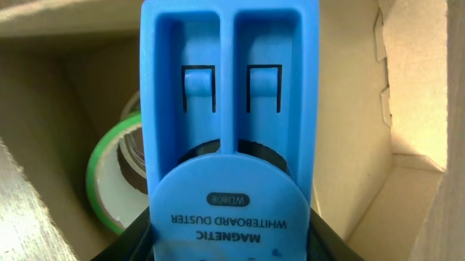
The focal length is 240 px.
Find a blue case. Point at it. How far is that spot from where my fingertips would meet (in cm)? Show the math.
Where the fingertips would meet: pixel (229, 216), depth ≈ 9.5 cm
Blue case: pixel (229, 50), depth ≈ 6.5 cm
Forward = object depth - fingertip depth = 6.5 - 9.5 = -3.0 cm
Right of the fingertips ≈ 0.0 cm
Down from the fingertips ≈ -5.7 cm
Total distance = sqrt(forward^2 + right^2 + down^2) = sqrt((-3.0)^2 + 0.0^2 + (-5.7)^2) = 6.4 cm
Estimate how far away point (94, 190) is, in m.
0.14
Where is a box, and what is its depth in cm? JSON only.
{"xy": [372, 198], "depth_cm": 19.0}
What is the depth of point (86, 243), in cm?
12.9
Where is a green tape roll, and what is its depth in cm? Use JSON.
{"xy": [118, 201], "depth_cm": 15.8}
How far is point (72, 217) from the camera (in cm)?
12.7
